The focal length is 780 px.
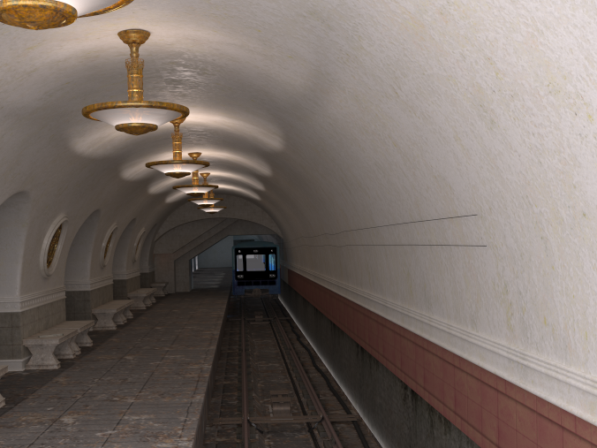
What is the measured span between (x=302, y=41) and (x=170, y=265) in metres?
27.1

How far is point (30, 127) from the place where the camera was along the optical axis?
30.8 feet

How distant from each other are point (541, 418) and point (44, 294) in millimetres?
10979

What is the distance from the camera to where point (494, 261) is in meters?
5.77

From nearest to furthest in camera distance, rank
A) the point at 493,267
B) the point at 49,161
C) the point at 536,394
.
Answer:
the point at 536,394
the point at 493,267
the point at 49,161

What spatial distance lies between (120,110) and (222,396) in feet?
31.3

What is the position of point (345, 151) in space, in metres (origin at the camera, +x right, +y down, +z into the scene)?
(0.54, -0.83, 9.09)

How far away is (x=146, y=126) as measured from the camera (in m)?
7.20

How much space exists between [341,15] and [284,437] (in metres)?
8.70

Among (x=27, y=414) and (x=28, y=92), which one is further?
(x=27, y=414)

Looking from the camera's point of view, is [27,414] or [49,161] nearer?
[27,414]

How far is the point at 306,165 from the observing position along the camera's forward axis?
12497 millimetres

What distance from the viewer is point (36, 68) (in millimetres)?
7664

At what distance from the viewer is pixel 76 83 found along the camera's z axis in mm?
8762

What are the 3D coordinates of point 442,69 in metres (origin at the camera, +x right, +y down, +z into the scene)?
(0.87, -0.93, 4.83)

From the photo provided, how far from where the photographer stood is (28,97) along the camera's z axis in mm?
8391

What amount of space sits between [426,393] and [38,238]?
7813 millimetres

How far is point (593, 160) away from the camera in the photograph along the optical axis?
3782mm

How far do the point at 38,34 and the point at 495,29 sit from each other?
4.41 metres

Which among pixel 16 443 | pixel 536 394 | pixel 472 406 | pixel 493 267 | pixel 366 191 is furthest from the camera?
pixel 366 191

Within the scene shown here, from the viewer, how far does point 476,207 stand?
18.9ft

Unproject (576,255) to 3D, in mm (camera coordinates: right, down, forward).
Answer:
(1501, 175, 4350)

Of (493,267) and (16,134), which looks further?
(16,134)
